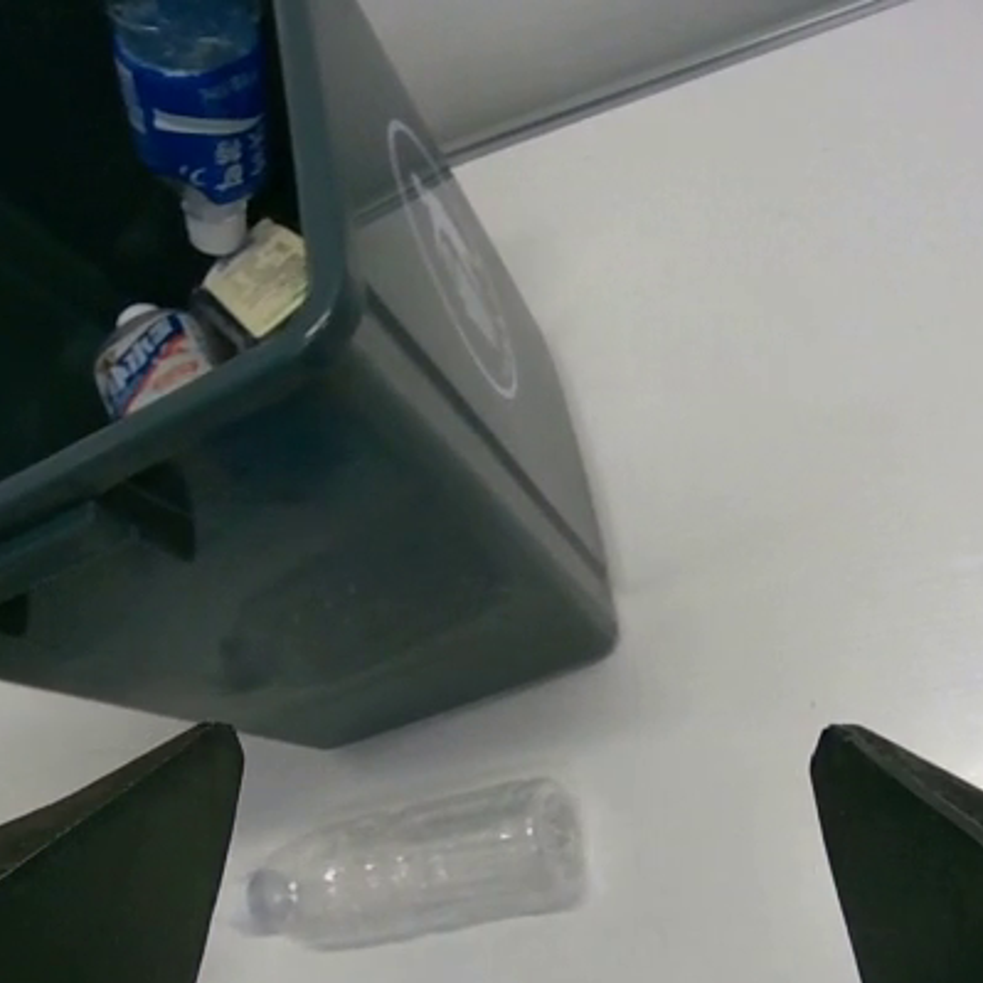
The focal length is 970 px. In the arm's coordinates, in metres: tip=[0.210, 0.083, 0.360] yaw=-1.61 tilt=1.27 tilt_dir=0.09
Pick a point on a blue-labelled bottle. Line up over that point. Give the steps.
Blue-labelled bottle: pixel (190, 62)
Spot straight below the gripper: (835, 911)
Gap right in the picture ≈ -0.194 m
Gap up in the picture ≈ 0.344 m
Picture right, in the arm's axes = (cos(yaw), sin(yaw)) = (cos(-1.61), sin(-1.61)) = (-0.039, -0.999)
Picture up, in the arm's axes = (-sin(yaw), cos(yaw)) = (0.999, -0.039)
Move = gap right · picture right + gap up · picture up = -0.194 · (-0.039, -0.999) + 0.344 · (0.999, -0.039) = (0.351, 0.180) m
Target = tip + move = (0.210, 0.083) + (0.351, 0.180) = (0.561, 0.263) m
Distance to move = √(0.351² + 0.180²) = 0.394 m
Already lined up (within 0.02 m)? 0.394 ≥ 0.02, so no
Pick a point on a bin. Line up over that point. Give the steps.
Bin: pixel (328, 548)
Spot straight below the gripper: (835, 911)
Gap right in the picture ≈ -0.132 m
Gap up in the picture ≈ 0.115 m
Picture right, in the arm's axes = (cos(yaw), sin(yaw)) = (cos(-1.61), sin(-1.61)) = (-0.039, -0.999)
Picture up, in the arm's axes = (-sin(yaw), cos(yaw)) = (0.999, -0.039)
Move = gap right · picture right + gap up · picture up = -0.132 · (-0.039, -0.999) + 0.115 · (0.999, -0.039) = (0.120, 0.127) m
Target = tip + move = (0.210, 0.083) + (0.120, 0.127) = (0.330, 0.210) m
Distance to move = √(0.120² + 0.127²) = 0.175 m
Already lined up (within 0.02 m)? 0.175 ≥ 0.02, so no
